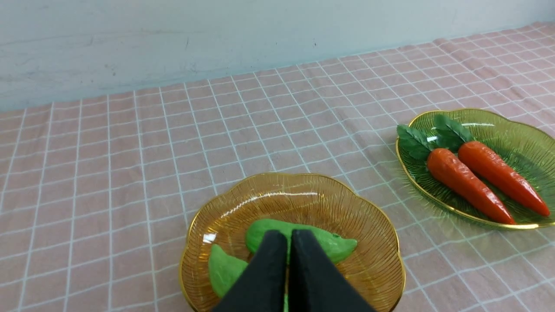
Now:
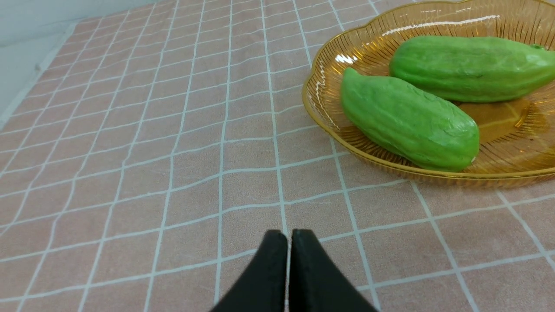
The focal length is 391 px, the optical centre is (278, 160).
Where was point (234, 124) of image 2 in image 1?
[118, 284]
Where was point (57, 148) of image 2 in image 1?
out of view
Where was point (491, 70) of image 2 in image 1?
hidden
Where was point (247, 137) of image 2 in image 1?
[131, 299]
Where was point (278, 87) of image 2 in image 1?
[157, 239]
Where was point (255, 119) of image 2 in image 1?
[137, 278]
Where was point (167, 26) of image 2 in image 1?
[42, 147]
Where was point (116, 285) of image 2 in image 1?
out of view
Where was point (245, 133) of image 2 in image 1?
[129, 295]
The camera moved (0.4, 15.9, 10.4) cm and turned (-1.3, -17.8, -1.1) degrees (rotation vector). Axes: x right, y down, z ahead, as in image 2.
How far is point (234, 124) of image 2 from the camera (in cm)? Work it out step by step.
In image 1: (118, 284)
Lens distortion: small
Corrected for the turn = (118, 284) rotated by (1.3, 17.8, 1.1) degrees = (246, 264)
Shift in y = 264 - 124 = 140 px
Pixels from centre = 264 - 160 = 104 px
Depth = (focal length * move down - pixels from centre * move ahead) / shift = (391 * 15.9 - 104 * 10.4) / 140 = (6216.9 - 1081.6) / 140 = 5135.3 / 140 = 36.7 cm
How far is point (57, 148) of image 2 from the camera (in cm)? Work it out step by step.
In image 1: out of view, so can't triangulate
Estimated depth: about 40.1 cm
